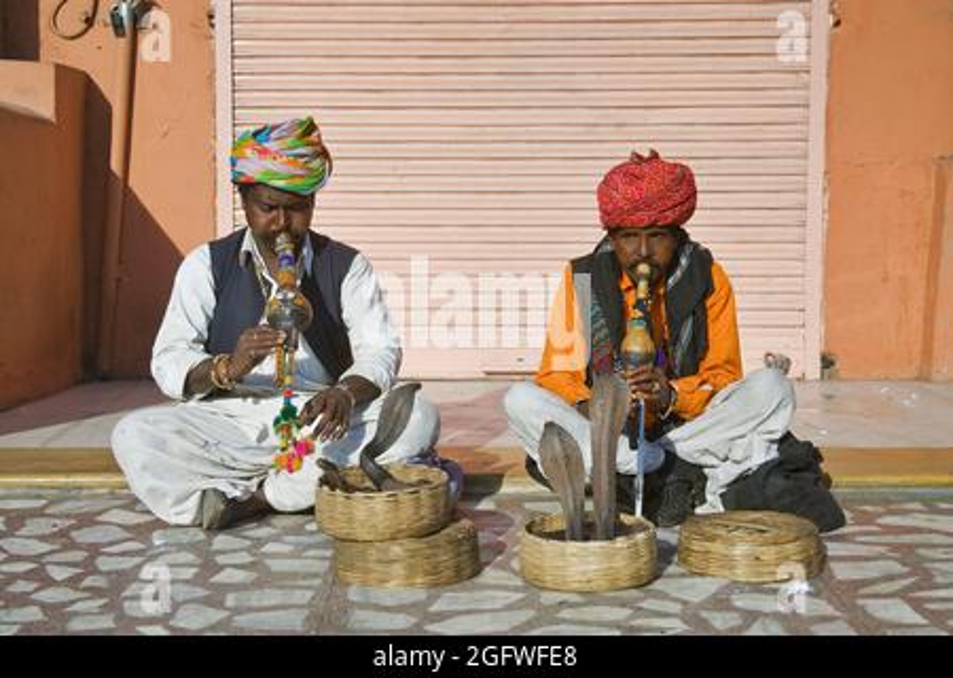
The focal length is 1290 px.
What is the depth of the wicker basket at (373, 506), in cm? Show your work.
Opposite edges: (314, 508), (453, 500)
Real size ≈ 37.9 cm
Apparent size = √((453 - 314)² + (508 - 500)²) = 139 px
Depth = focal length × real size / apparent size = 1290 × 37.9 / 139 = 351.7 cm
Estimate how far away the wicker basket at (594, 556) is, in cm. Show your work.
Opposite edges: (517, 552), (657, 554)
Real size ≈ 36.7 cm
Apparent size = √((657 - 517)² + (554 - 552)²) = 140 px
Depth = focal length × real size / apparent size = 1290 × 36.7 / 140 = 338.2 cm
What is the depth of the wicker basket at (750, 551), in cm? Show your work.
Opposite edges: (677, 546), (825, 546)
Real size ≈ 40.2 cm
Apparent size = 825 - 677 = 148 px
Depth = focal length × real size / apparent size = 1290 × 40.2 / 148 = 350.4 cm
